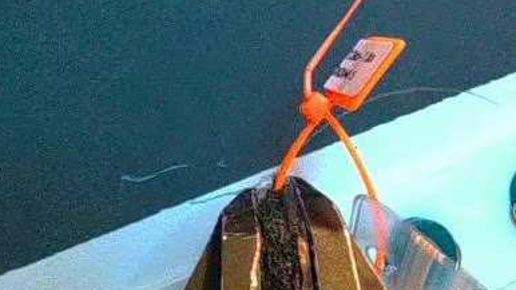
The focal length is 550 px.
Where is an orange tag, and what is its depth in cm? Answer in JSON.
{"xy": [372, 56], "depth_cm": 12.5}
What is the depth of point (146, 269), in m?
0.12
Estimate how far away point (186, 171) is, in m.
0.12
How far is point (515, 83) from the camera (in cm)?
14.4
